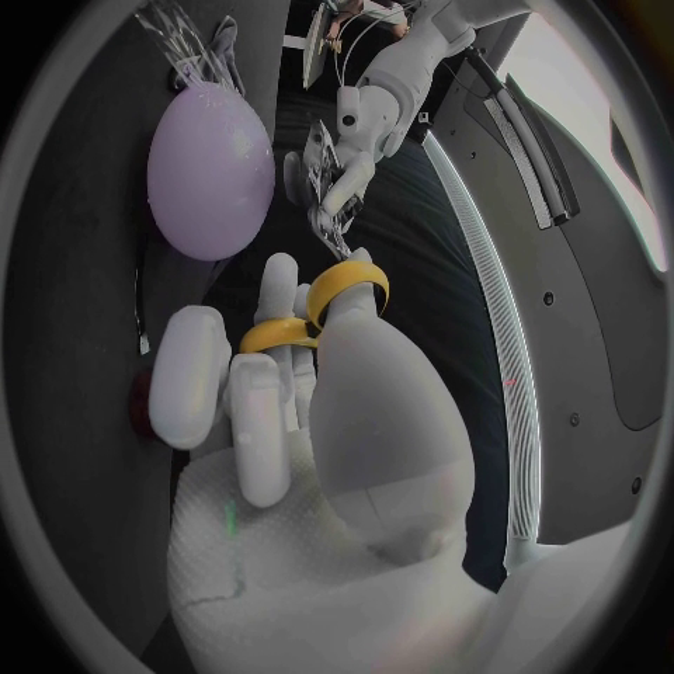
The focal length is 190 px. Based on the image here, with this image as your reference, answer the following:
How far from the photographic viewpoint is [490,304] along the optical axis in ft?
3.95

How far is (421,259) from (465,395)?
739 millimetres

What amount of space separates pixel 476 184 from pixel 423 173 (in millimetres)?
587

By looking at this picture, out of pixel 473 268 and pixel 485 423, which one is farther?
pixel 473 268

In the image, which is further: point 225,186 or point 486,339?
point 486,339

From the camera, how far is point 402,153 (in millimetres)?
1630

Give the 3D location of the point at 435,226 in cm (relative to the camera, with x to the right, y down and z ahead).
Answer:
(86.0, -72.6, 132.2)

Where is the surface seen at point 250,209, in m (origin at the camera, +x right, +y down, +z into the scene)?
(-0.092, -0.116, 0.186)

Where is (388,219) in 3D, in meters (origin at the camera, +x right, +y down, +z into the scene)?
(0.374, -0.619, 1.129)

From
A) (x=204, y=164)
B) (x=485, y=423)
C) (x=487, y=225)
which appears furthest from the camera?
(x=487, y=225)

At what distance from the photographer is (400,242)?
3.610 ft

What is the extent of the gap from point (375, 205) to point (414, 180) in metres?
0.78

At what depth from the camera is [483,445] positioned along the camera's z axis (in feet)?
2.89

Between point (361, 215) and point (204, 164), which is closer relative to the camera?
point (204, 164)

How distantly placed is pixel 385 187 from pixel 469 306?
96.1 centimetres

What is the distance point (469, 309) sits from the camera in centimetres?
116.2

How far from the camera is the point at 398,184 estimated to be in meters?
1.34

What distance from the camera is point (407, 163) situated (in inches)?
62.09

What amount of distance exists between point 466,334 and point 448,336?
0.698 ft

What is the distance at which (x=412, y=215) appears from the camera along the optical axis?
49.09 inches

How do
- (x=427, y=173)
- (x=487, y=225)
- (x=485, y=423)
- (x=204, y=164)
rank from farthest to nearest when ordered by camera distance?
(x=427, y=173) → (x=487, y=225) → (x=485, y=423) → (x=204, y=164)

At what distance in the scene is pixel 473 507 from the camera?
2.434 ft

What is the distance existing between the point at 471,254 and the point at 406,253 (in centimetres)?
87.5
